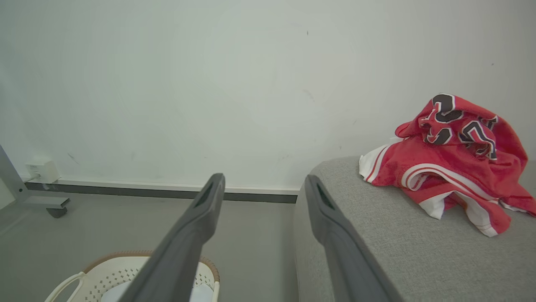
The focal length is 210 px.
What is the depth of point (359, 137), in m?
0.689
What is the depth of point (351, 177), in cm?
38.6
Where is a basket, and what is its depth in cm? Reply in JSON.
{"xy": [114, 269], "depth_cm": 46.0}
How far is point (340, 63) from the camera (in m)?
0.582
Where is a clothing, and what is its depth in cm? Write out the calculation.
Pixel: (453, 160)
Endpoints: (432, 216), (489, 111)
Span in the image = sqrt((489 - 432)^2 + (216 - 111)^2) = 119 px
True span: about 14.9 cm
Depth = focal length * true span / span in the image = 210 * 14.9 / 119 = 26.3 cm
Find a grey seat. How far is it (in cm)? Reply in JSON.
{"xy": [445, 263], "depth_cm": 21.6}
